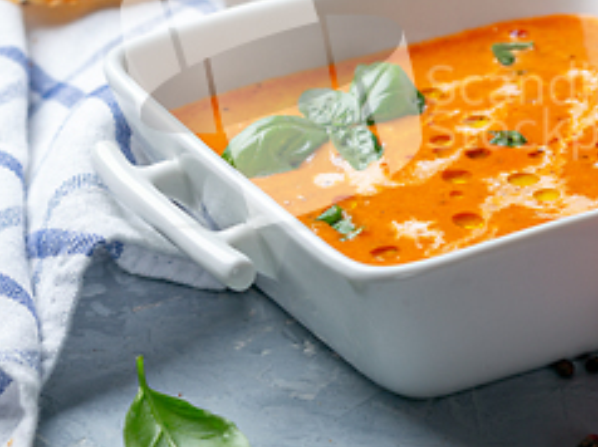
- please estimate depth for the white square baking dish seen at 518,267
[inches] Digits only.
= 17.6
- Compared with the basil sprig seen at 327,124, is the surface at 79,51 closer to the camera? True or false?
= false
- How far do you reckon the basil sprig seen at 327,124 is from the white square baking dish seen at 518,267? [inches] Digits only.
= 3.2
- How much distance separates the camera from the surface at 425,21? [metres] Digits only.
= 0.552
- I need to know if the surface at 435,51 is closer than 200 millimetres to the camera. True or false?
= false
